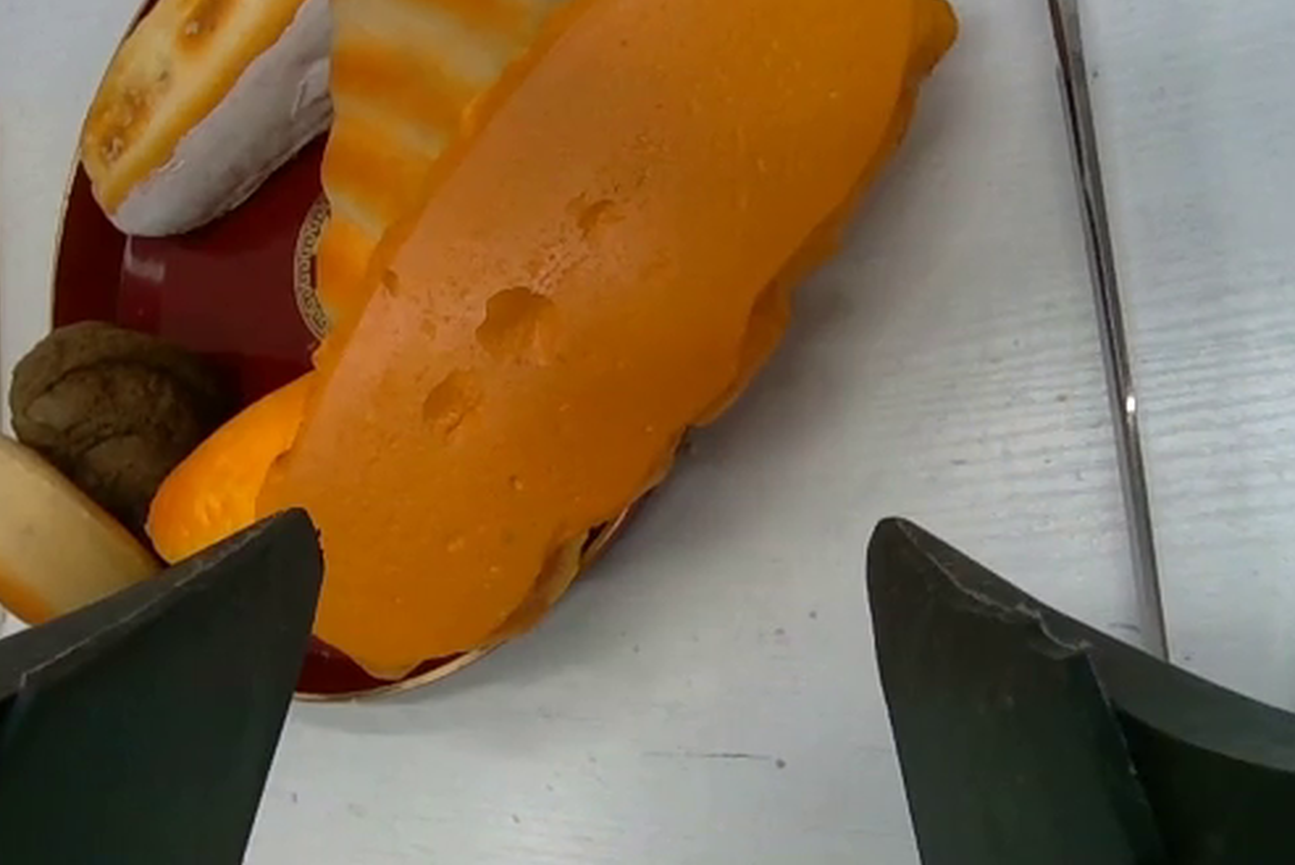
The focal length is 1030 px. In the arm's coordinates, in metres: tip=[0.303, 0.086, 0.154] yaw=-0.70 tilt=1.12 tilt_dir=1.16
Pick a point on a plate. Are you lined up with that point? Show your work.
Plate: pixel (164, 287)
Going straight down, the gripper lands at: (877, 566)
Gap right in the image ~ -0.291 m
Gap up in the image ~ 0.114 m
Image right, in the arm's axes = (cos(yaw), sin(yaw)) = (cos(-0.70), sin(-0.70)) = (0.765, -0.644)
Image up, in the arm's axes = (-sin(yaw), cos(yaw)) = (0.644, 0.765)
Move = gap right * image right + gap up * image up = -0.291 * (0.765, -0.644) + 0.114 * (0.644, 0.765) = (-0.149, 0.275) m
Target = tip + move = (0.303, 0.086) + (-0.149, 0.275) = (0.154, 0.361) m
Length of the move = sqrt((-0.149)**2 + 0.275**2) = 0.313 m
Lined up (within 0.02 m)? 0.313 >= 0.02, so no
